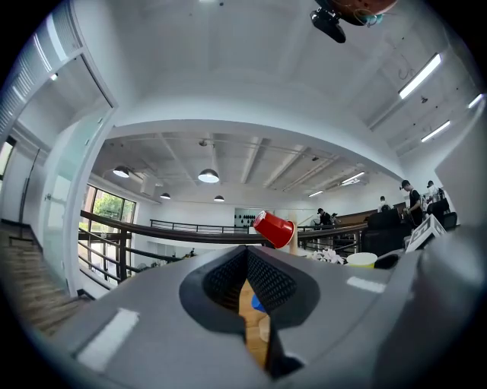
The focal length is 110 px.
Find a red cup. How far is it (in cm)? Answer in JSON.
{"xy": [274, 228], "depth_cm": 24.0}
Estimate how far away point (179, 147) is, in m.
3.446
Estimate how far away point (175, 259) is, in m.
0.775
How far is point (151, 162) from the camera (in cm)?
406.8
